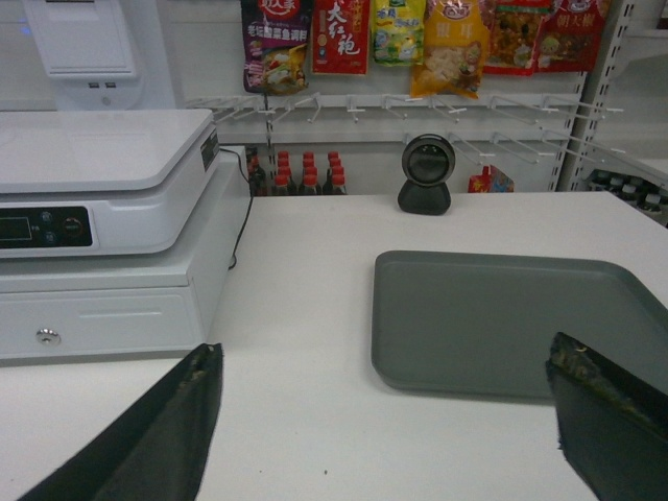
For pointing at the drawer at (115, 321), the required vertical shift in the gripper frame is down.
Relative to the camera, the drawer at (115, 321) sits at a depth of 40 cm.
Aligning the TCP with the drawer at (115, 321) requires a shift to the left.
